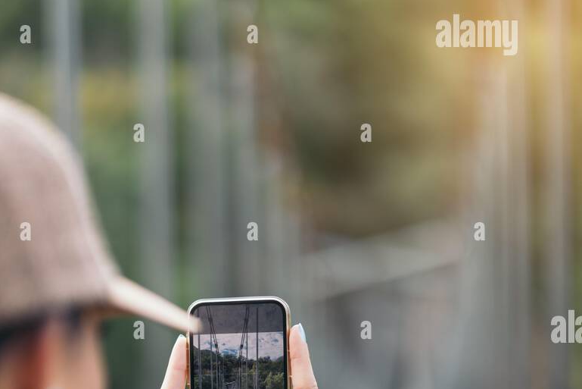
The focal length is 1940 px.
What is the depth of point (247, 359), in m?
1.332
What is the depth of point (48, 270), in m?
1.088
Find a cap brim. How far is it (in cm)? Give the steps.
Pixel: (147, 305)
Edge pixels: (110, 290), (200, 327)
Span in the image = √((200 - 110)² + (327 - 290)²) = 97 px
True span ≈ 5.8 cm
Depth = focal length × true span / span in the image = 1940 × 5.8 / 97 = 116.0 cm
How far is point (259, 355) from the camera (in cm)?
133.0
